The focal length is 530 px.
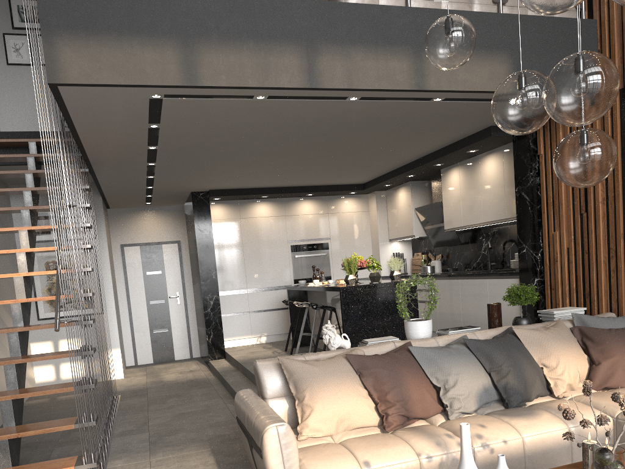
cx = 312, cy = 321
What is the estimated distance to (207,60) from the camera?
3579 millimetres

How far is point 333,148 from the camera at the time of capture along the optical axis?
579cm

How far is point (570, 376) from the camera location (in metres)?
3.60

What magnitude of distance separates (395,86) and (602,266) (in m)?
2.45

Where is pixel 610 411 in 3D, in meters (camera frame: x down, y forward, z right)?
(0.54, 3.23, 1.80)

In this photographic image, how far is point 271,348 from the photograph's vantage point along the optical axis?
801 cm

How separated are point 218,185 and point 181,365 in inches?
117

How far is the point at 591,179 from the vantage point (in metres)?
2.16

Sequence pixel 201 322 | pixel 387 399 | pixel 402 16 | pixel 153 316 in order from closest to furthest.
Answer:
pixel 387 399 → pixel 402 16 → pixel 201 322 → pixel 153 316

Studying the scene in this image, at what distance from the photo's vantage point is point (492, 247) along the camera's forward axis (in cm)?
697

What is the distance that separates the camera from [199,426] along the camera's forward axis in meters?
4.99

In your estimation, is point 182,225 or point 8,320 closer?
point 8,320

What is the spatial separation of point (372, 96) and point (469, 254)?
386 cm

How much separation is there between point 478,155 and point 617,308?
2614mm

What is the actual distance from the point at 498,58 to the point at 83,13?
3054 millimetres

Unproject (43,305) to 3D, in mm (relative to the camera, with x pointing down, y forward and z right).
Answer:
(-224, 7531, -3799)

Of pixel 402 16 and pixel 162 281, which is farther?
pixel 162 281

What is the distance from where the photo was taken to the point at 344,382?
3.23 m

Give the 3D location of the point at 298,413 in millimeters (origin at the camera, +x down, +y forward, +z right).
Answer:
(547, 3192, -86)

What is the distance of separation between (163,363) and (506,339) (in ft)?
22.0

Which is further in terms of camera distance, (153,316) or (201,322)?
(153,316)

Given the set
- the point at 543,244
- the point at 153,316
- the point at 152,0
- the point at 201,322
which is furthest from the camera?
the point at 153,316

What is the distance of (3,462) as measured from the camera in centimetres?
358
